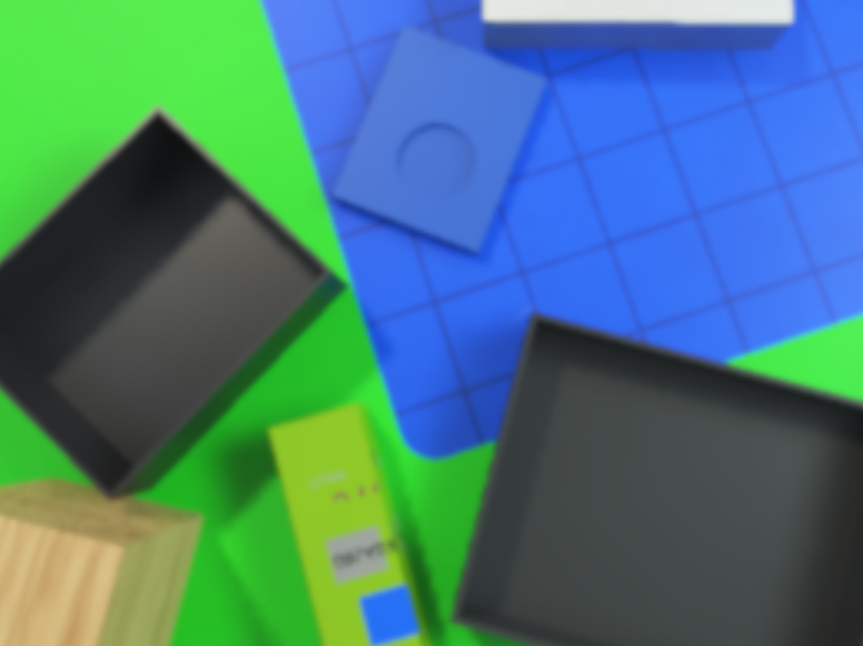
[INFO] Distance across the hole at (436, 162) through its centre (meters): 0.03
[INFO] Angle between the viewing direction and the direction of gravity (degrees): 5
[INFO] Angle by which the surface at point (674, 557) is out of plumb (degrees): 90
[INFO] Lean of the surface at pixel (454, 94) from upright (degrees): 90
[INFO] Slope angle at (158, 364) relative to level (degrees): 0
